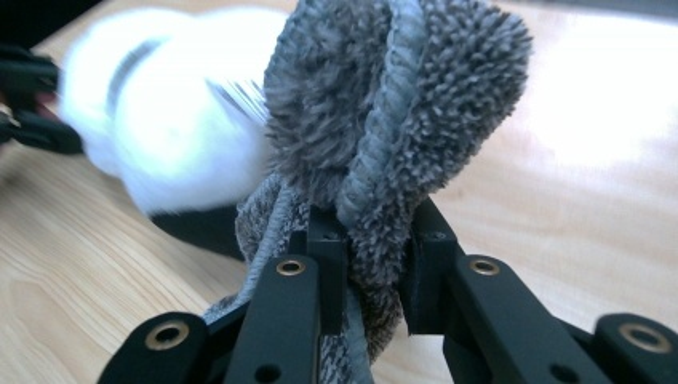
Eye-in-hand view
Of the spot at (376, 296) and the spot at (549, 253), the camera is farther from the spot at (549, 253).
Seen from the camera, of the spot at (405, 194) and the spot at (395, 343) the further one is the spot at (395, 343).
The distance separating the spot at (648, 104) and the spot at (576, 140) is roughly 6.5 centimetres.
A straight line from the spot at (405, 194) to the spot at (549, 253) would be 18.3 centimetres long.
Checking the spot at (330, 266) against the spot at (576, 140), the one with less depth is the spot at (330, 266).
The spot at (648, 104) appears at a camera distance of 26.2 centimetres.
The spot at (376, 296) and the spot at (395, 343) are 13.0 centimetres apart.
